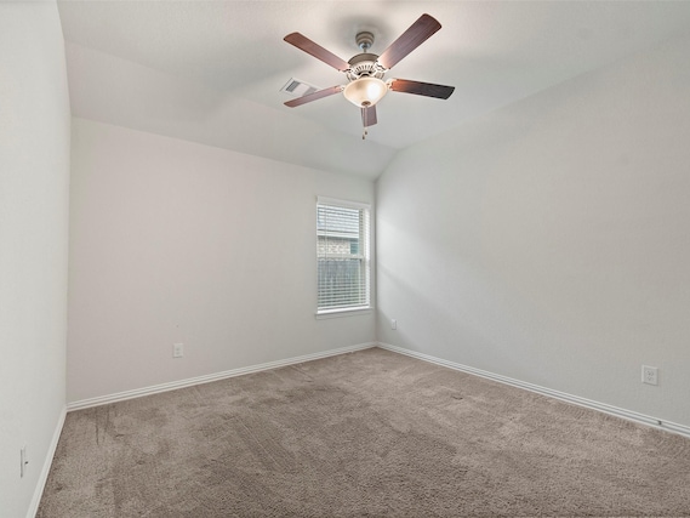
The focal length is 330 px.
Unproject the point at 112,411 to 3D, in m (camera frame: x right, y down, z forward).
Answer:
(-1.88, 1.24, 2.63)

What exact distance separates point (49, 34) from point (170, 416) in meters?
2.58

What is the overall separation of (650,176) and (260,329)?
3.75m

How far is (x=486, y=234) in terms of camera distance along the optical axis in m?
3.47

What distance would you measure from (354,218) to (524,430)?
3.19 metres

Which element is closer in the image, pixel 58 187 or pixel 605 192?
pixel 58 187

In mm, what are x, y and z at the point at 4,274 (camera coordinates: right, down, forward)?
(-1205, 56, 1150)

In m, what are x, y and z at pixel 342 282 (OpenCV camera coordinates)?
(-0.04, 0.32, 4.56)

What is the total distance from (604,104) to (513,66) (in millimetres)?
807

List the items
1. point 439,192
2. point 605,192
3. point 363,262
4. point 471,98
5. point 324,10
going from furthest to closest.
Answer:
point 363,262, point 439,192, point 471,98, point 605,192, point 324,10

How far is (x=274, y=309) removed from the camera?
3845 millimetres

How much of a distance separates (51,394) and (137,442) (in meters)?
0.60

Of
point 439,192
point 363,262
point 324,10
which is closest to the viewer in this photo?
point 324,10

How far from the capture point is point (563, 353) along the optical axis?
2878mm

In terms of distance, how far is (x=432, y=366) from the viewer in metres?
3.81

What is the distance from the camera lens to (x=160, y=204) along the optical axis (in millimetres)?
3130

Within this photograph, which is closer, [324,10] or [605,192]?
[324,10]

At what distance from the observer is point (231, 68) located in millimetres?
2606

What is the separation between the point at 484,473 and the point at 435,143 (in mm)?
3366

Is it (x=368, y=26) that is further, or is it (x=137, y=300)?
(x=137, y=300)

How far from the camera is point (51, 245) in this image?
6.50 ft

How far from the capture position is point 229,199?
11.6 ft

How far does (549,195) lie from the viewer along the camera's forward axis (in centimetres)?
299
